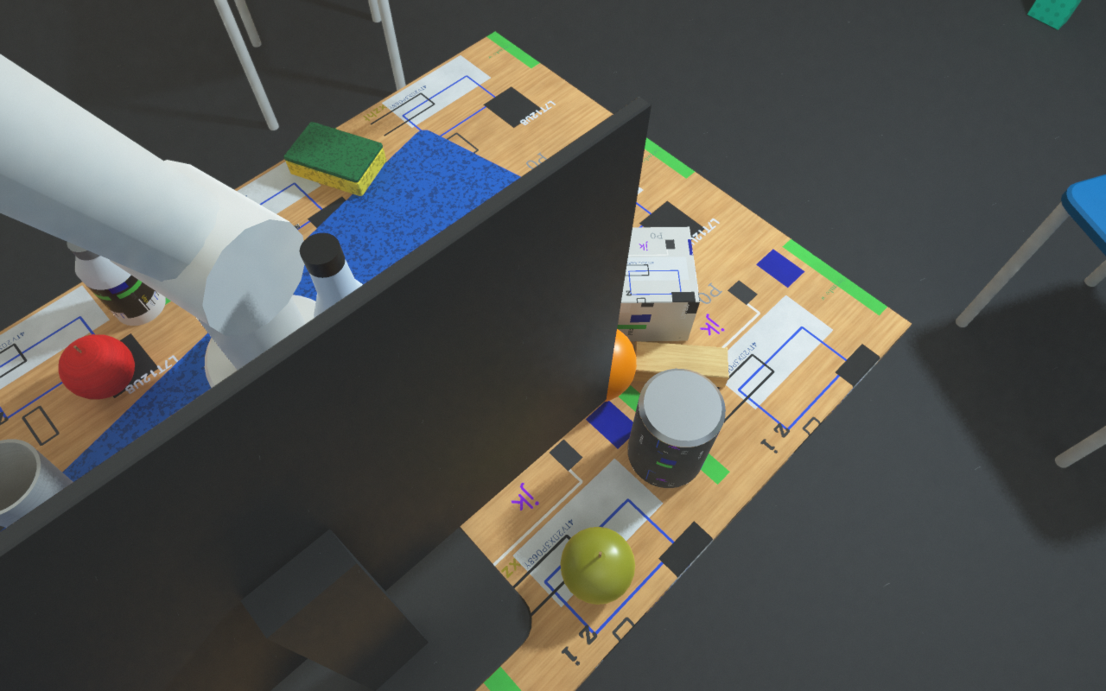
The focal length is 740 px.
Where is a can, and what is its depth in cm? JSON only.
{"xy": [675, 427], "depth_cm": 61.6}
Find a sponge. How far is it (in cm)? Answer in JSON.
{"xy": [335, 158], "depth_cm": 87.4}
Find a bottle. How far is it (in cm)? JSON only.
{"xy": [117, 288], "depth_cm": 73.9}
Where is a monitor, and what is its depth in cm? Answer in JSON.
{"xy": [347, 463], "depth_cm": 36.8}
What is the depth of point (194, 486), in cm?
29.0
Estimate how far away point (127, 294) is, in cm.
75.1
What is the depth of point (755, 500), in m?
1.579
